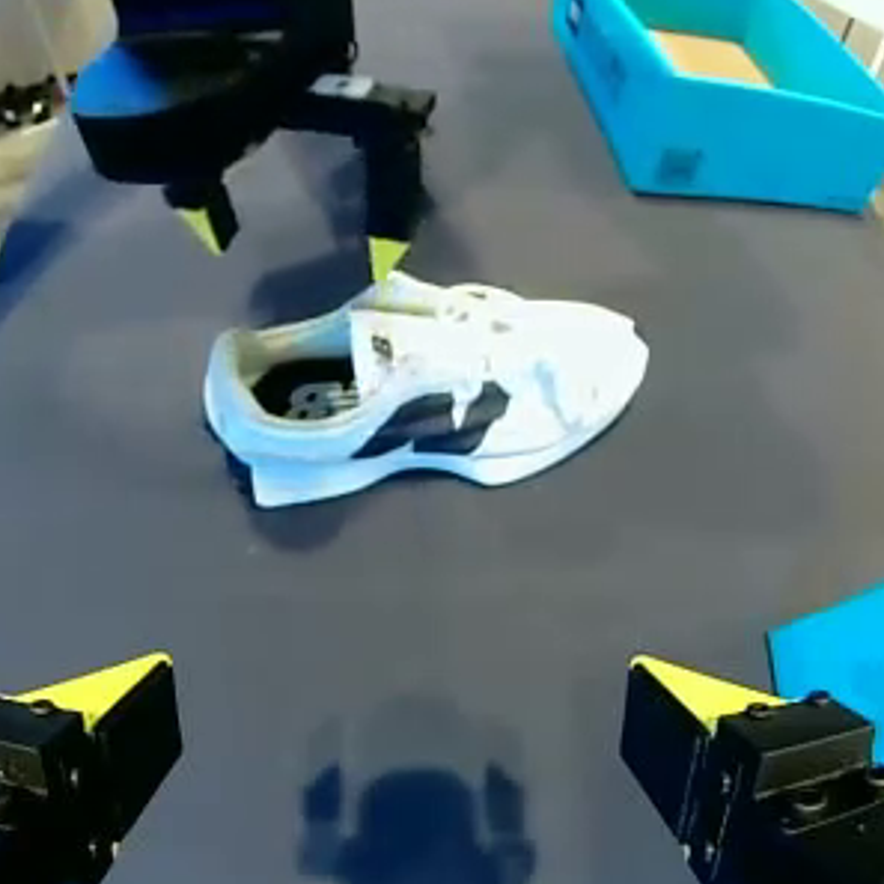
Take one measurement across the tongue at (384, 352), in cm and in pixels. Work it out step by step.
Real size ≈ 4.6 cm
Endpoints: (352, 352), (433, 352)
Apparent size = 433 − 352 = 81 px
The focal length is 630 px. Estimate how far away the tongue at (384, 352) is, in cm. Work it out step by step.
Depth = focal length × real size / apparent size = 630 × 4.6 / 81 = 35.8 cm
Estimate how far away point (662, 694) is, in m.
0.10
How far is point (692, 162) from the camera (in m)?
0.49
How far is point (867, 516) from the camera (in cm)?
39.5
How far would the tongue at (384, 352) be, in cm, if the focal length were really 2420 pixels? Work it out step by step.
Depth = focal length × real size / apparent size = 2420 × 4.6 / 81 = 137.4 cm
